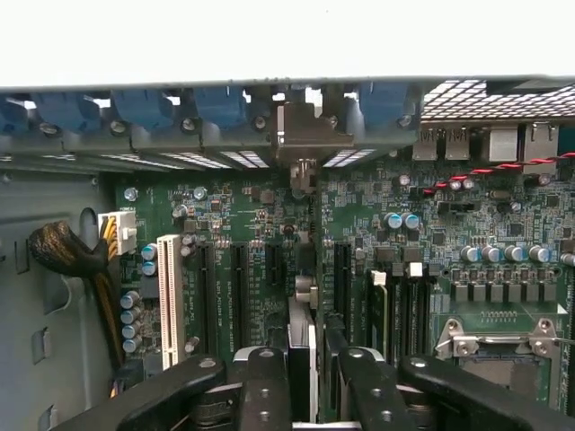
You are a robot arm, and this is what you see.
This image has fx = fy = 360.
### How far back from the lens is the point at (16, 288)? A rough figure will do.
~15 centimeters

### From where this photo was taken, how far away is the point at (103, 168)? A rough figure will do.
~17 centimeters

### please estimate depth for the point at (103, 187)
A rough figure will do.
~21 centimeters

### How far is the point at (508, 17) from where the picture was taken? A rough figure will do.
~6 centimeters

